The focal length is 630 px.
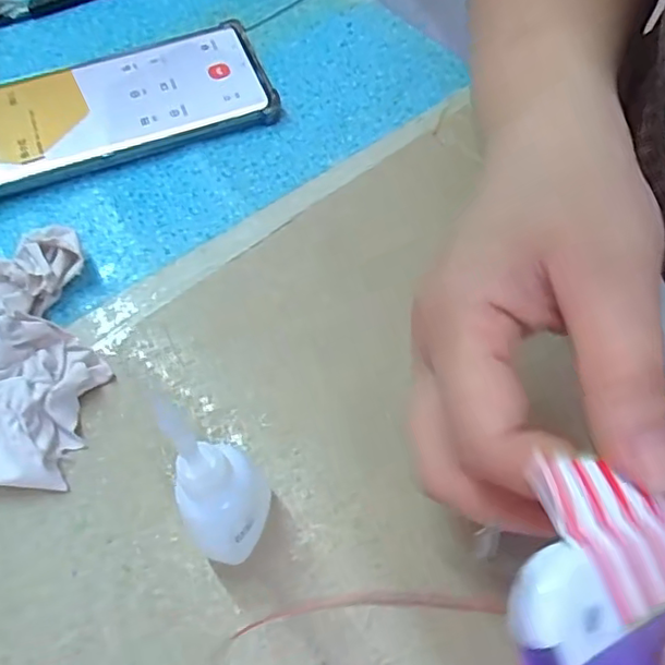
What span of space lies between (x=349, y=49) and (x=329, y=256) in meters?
0.15

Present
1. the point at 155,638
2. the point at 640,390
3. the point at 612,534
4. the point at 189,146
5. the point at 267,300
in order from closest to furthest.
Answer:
the point at 612,534 < the point at 640,390 < the point at 155,638 < the point at 267,300 < the point at 189,146

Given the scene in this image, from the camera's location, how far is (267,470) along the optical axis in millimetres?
248

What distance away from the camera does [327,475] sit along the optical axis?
0.808 ft

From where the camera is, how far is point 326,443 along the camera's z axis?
25.5 centimetres

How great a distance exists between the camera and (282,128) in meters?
0.35

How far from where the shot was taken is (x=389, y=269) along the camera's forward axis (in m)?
0.30

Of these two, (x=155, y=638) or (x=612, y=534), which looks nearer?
(x=612, y=534)

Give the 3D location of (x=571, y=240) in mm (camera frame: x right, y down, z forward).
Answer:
(63, -24, 167)

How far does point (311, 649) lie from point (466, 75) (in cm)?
30.7

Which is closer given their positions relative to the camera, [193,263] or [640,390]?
[640,390]

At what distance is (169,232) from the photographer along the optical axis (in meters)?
0.32

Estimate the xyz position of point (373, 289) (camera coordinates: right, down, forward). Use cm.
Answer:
(1.9, -2.0, 29.4)

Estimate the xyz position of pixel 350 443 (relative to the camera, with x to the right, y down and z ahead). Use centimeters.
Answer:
(0.7, 4.5, 25.3)

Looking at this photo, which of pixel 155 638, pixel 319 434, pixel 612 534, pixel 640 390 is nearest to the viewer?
pixel 612 534

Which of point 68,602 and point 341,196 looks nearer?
point 68,602

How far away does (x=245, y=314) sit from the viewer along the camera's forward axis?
290mm

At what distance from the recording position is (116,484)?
25.0 cm

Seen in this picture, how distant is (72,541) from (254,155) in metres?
0.21

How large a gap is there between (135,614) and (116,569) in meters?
0.02

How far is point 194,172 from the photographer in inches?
13.18

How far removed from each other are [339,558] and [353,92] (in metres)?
0.26

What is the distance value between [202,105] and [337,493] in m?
0.23
